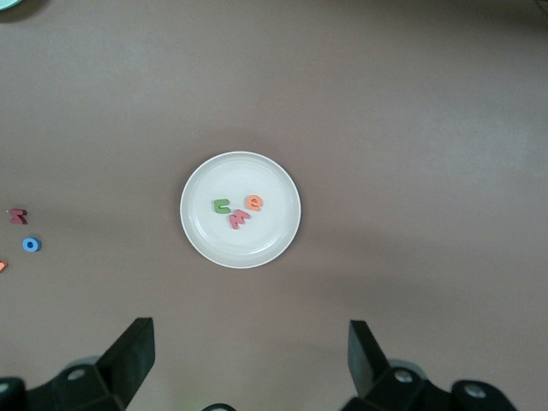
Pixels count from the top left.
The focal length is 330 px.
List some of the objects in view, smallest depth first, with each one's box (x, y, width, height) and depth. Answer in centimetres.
red letter: [9, 209, 18, 15], 55.4 cm
white plate: [180, 152, 121, 117], 55.5 cm
orange letter: [246, 195, 17, 16], 56.4 cm
red letter: [229, 209, 21, 20], 56.9 cm

